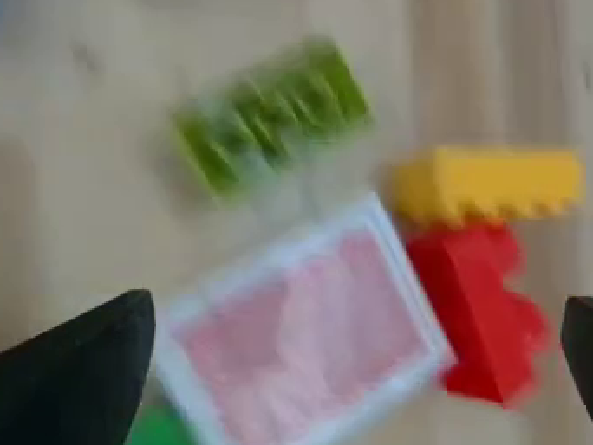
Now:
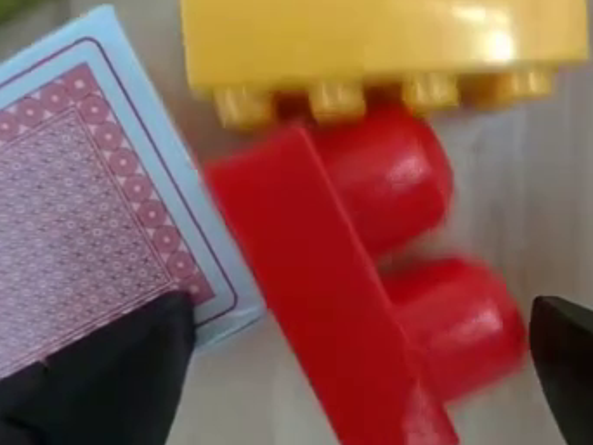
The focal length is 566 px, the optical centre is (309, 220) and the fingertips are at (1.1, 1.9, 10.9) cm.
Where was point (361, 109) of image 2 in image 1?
[497, 214]
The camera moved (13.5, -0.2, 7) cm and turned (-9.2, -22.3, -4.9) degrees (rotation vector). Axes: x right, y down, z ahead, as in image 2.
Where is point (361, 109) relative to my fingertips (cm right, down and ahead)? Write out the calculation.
Same point in image 1: (497, 214)
Lens distortion: small
Without the rotation = (497, 214) rotated by (9.2, 22.3, 4.9) degrees = (805, 140)
Disparity in x = 805 - 361 = 444 px
Pixels from centre = 805 - 309 = 496 px
Depth = (focal length * move right - pixels from centre * move ahead) / disparity = (566 * 13.5 - 496 * 7) / 444 = (7641 - 3472) / 444 = 4169 / 444 = 9.4 cm
Right of the camera = (x - centre x) * depth / focal length = (361 - 309) * 9.4 / 566 = 0.9 cm
Down from the camera = (y - centre y) * depth / focal length = (109 - 220) * 9.4 / 566 = -1.8 cm
From the fingertips = (right, down, depth) - fingertips = (0.9, -1.8, 9.4) - (1.1, 1.9, 10.9) = (-0.2, -3.7, -1.5) cm
Would the fingertips close on that exact spot? no
